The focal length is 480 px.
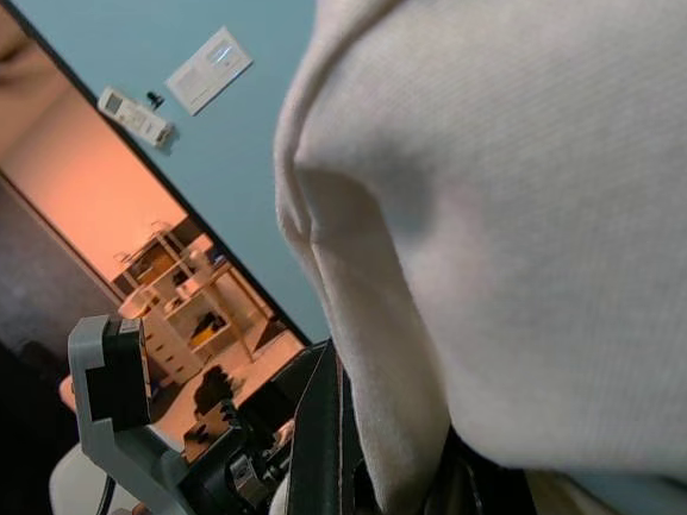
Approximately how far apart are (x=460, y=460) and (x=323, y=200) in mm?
41

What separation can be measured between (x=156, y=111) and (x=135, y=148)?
8.9 cm

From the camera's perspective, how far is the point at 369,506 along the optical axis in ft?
0.225

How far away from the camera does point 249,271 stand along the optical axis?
3.317 ft

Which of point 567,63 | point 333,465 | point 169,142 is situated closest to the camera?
point 567,63

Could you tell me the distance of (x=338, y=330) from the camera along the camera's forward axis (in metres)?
0.063

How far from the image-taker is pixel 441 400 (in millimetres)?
67

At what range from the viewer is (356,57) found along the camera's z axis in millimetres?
54

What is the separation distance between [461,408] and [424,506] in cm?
1.7

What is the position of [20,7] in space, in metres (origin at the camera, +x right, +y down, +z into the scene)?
(-0.617, -0.478, 0.910)

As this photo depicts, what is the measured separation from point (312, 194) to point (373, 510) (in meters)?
0.045

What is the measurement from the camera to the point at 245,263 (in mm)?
1001

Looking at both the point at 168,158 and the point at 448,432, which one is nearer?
the point at 448,432

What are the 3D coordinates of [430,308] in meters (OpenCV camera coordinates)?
(0.011, 0.006, 0.061)

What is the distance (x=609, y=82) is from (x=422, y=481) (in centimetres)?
5.6

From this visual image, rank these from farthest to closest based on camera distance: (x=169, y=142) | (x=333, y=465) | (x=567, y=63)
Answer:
(x=169, y=142) → (x=333, y=465) → (x=567, y=63)

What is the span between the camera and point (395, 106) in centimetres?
5.2

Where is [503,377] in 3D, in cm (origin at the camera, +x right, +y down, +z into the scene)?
(1.9, 1.5, 6.0)

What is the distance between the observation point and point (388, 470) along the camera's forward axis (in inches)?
2.64

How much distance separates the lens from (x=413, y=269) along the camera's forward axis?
0.061m

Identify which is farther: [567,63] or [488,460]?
[488,460]
